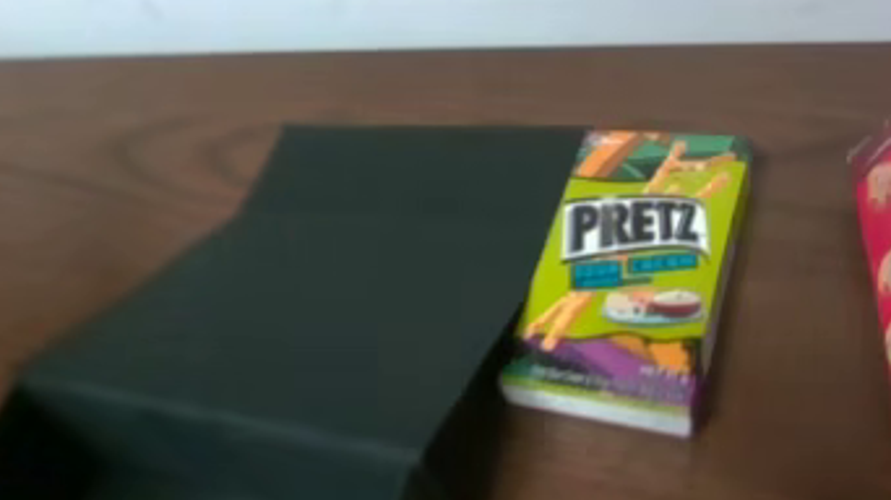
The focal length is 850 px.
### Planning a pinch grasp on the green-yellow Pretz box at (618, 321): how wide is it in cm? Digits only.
7.7

